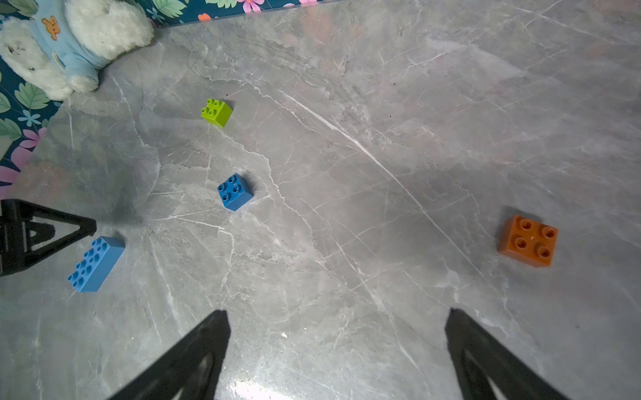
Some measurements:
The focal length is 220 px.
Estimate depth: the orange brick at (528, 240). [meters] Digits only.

0.191

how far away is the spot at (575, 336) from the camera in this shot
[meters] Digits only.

0.177

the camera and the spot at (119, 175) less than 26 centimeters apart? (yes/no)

no

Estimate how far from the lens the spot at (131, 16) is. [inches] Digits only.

17.5

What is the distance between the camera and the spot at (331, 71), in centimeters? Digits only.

33.6

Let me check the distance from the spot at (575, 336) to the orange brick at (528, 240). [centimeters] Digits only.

7.5

